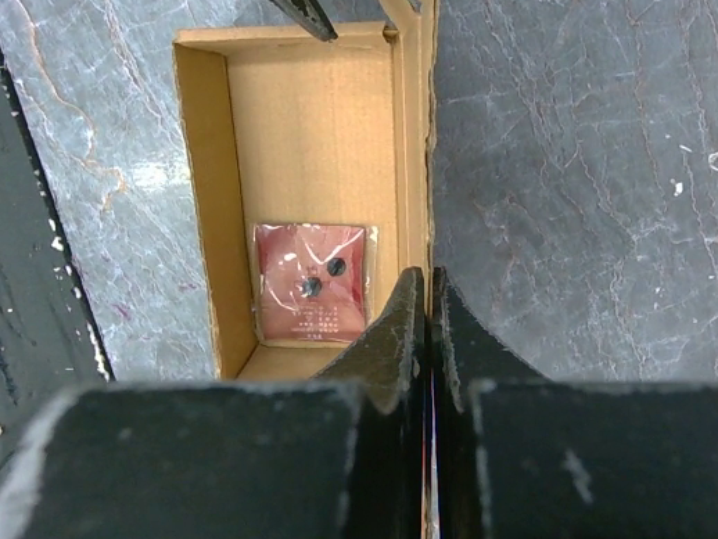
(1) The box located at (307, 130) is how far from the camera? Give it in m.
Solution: Around 0.29 m.
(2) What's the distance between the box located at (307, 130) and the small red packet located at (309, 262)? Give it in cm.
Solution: Straight line: 8 cm.
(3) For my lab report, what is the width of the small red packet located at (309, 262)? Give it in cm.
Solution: My estimate is 6 cm.
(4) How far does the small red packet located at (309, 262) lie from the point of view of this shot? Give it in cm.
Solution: Approximately 31 cm.
